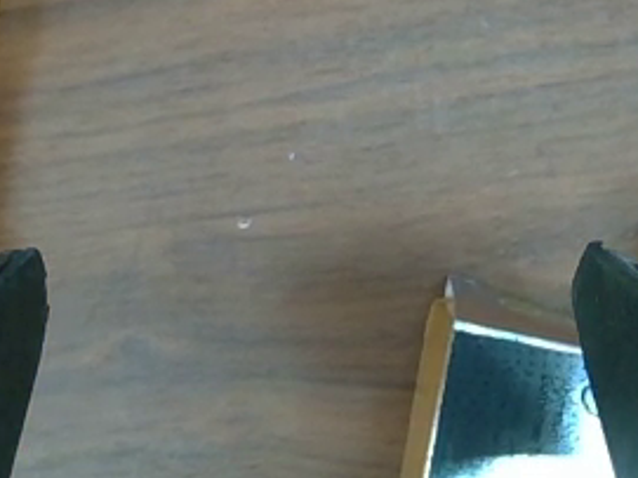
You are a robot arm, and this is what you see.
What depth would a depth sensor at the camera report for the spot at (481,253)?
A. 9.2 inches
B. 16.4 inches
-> A
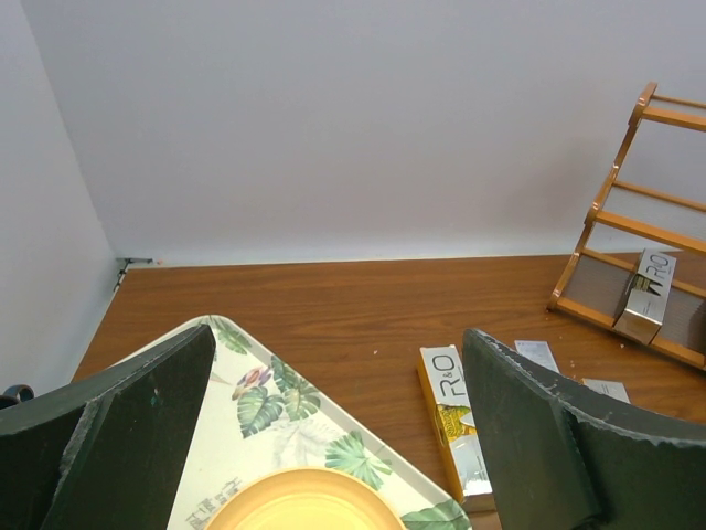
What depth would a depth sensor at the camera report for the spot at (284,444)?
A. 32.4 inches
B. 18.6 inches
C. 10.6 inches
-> B
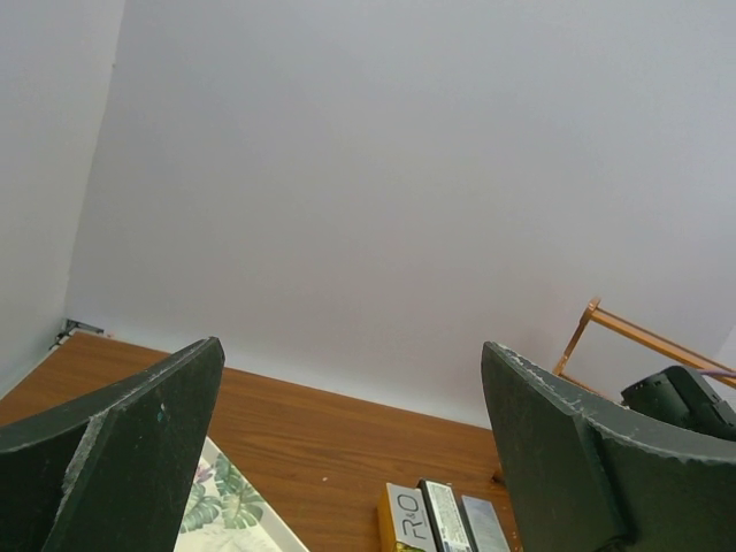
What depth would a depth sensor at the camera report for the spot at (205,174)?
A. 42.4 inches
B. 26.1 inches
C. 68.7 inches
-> B
